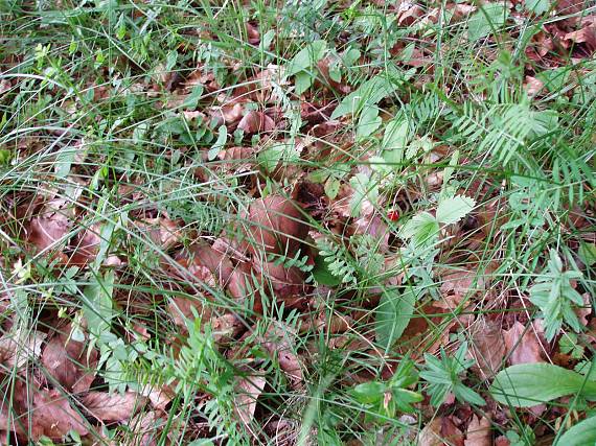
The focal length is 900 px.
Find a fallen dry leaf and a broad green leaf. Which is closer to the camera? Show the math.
Fallen dry leaf: pixel (113, 404), depth ≈ 88.5 cm
Broad green leaf: pixel (371, 92), depth ≈ 104.1 cm
Comparison: 88.5 < 104.1
Closer to the camera: fallen dry leaf
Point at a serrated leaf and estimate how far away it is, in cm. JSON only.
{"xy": [393, 315], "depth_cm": 88.1}
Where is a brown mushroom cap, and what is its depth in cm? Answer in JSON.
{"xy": [275, 226], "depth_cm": 94.7}
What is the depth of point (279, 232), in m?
0.93
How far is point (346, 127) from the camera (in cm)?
104.7
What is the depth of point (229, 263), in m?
0.95
